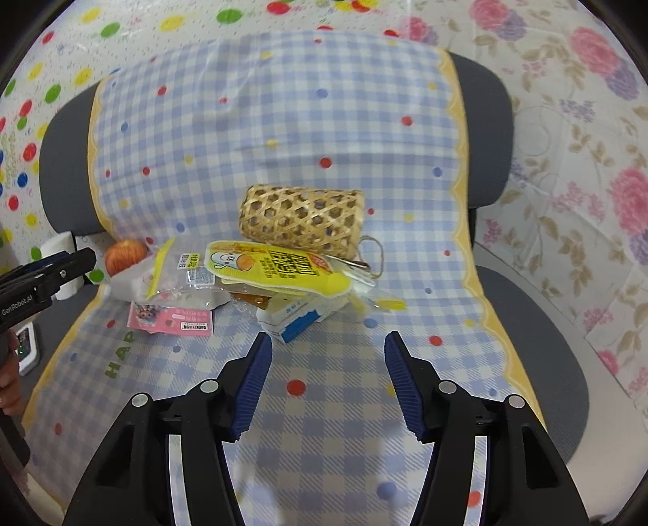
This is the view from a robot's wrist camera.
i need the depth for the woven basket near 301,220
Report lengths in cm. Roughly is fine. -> 26 centimeters.
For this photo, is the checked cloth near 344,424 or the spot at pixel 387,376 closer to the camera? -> The checked cloth near 344,424.
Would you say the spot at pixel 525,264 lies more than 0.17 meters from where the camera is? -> Yes.
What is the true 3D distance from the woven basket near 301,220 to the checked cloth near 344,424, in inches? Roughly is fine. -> 8 inches.
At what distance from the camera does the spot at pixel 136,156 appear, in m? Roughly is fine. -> 0.24 meters.
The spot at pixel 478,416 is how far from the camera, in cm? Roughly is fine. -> 6 centimeters.
